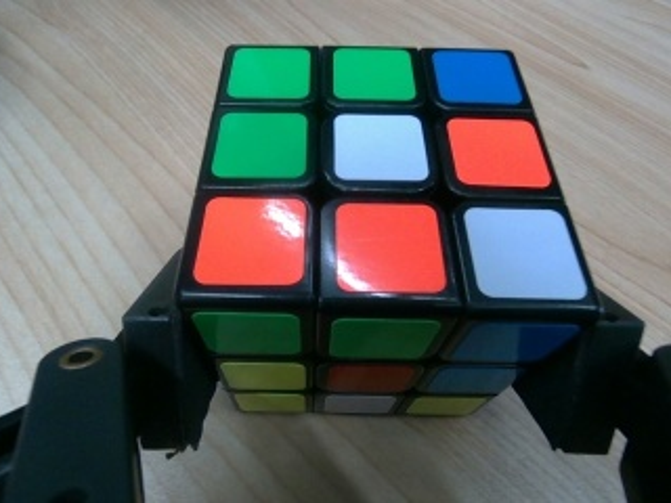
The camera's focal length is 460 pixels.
1. I'm trying to figure out if the spot at pixel 382,472 or the spot at pixel 493,175 is closer to the camera. Which?
The spot at pixel 493,175 is closest.
2. What's the camera-distance offset of the spot at pixel 74,317 beyond the spot at pixel 256,401 (centimeters)?
The spot at pixel 74,317 is 2.7 centimeters farther back.
3. Is the spot at pixel 462,51 nearer the camera than the spot at pixel 368,292, or is it the reverse?
the spot at pixel 368,292
4. Now find how far the spot at pixel 368,292 is from the spot at pixel 382,472. In centimeters, please.
My estimate is 6.4 centimeters.
5. So how far away from us is the spot at pixel 510,225 in this picture (centimeters)?
The depth is 6.0 centimeters.
6. Find the real distance, not the image one, between the spot at pixel 510,225 and the spot at pixel 462,51. In centimeters, please.
Roughly 3.5 centimeters.
7. How much distance lies between the spot at pixel 256,401 and the spot at pixel 493,175, point to point (centimeters)?
Estimated: 5.8 centimeters.
